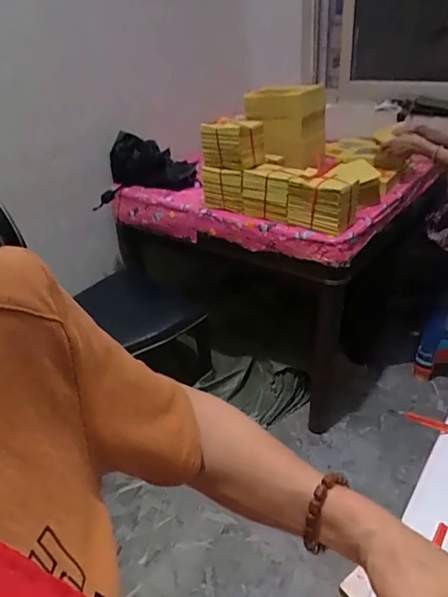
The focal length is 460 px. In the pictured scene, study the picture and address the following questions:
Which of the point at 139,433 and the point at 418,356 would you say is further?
the point at 418,356

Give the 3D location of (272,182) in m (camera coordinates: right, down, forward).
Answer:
(0.145, -0.351, 1.386)

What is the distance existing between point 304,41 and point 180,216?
1.24 metres

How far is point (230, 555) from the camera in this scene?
1.40 meters

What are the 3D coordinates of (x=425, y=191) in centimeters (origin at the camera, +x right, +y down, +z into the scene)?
(78.0, -41.6, 178.2)

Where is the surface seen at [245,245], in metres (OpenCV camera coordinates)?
(0.070, -0.176, 1.529)

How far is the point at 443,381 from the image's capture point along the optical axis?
1.98 m

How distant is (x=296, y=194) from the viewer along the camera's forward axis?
1353 mm

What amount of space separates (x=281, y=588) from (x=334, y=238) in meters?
1.00

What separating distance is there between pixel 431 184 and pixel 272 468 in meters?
1.73

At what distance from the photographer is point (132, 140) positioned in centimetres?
170.5

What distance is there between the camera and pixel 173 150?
1.71 m

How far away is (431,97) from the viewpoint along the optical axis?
6.528 ft

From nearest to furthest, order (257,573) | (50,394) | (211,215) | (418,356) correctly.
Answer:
(50,394), (257,573), (211,215), (418,356)

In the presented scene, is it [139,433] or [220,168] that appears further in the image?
[220,168]

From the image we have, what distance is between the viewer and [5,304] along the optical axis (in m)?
0.20

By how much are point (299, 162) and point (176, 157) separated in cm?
45.3

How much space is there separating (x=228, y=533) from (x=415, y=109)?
189.7cm

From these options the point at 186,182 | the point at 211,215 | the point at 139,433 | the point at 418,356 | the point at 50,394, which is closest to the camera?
the point at 50,394

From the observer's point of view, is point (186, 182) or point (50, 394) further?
point (186, 182)

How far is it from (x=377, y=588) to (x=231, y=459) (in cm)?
13.1

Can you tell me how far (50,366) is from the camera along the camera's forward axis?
0.22m

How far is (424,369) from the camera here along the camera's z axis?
2034 mm
